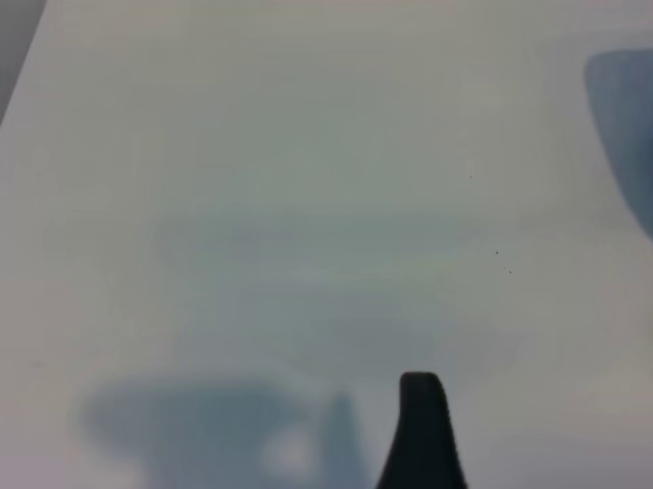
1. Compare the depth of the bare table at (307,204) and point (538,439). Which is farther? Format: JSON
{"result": "bare table at (307,204)"}
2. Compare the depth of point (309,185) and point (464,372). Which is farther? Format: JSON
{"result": "point (309,185)"}
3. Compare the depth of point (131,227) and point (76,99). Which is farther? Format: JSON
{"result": "point (76,99)"}
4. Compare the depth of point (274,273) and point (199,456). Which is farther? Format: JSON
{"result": "point (274,273)"}
